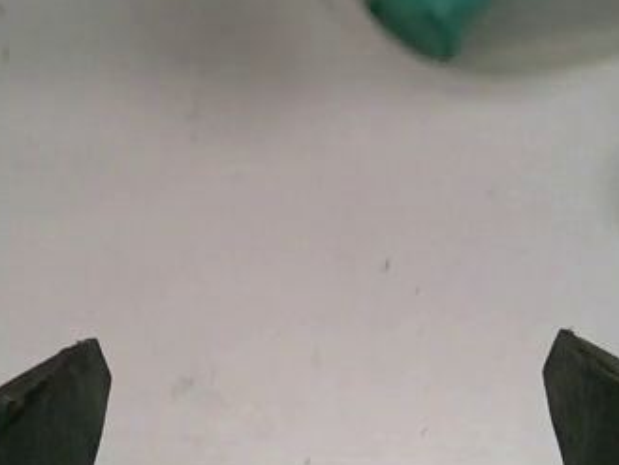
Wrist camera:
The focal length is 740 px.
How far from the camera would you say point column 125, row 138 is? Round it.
The depth is 25 centimetres.
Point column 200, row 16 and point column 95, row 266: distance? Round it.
Estimated: 9 centimetres.
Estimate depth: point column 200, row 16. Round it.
Depth: 25 centimetres.
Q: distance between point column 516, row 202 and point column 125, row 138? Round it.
14 centimetres or so.
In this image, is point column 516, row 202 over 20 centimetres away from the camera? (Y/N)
Y
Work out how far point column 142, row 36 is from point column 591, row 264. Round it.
That's roughly 18 centimetres.
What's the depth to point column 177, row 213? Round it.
It's 26 centimetres away.
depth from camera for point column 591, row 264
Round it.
The camera is 27 centimetres from point column 591, row 264.
